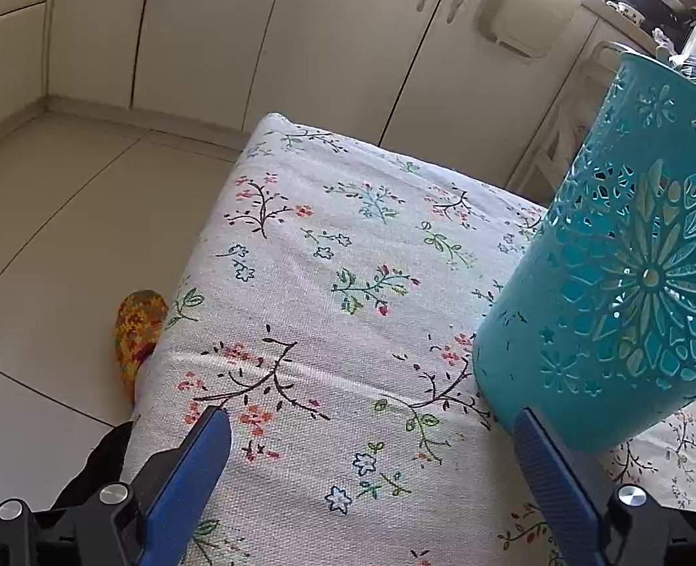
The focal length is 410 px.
- how far between the cloth near (x=307, y=303) and the basket near (x=656, y=283)
A rough figure will do.
- 0.14 meters.
- how far between point (x=290, y=217) and point (x=78, y=375)
A rough figure will do.
- 0.53 meters.
- how far between point (x=624, y=520) and point (x=686, y=208)
A rough figure will do.
- 0.09 meters.
- how far between point (x=441, y=186) and point (x=512, y=163)
A rough figure will do.
- 0.82 meters.
- Need to know the nearer one: the cloth near (x=307, y=303) or the basket near (x=656, y=283).
- The basket.
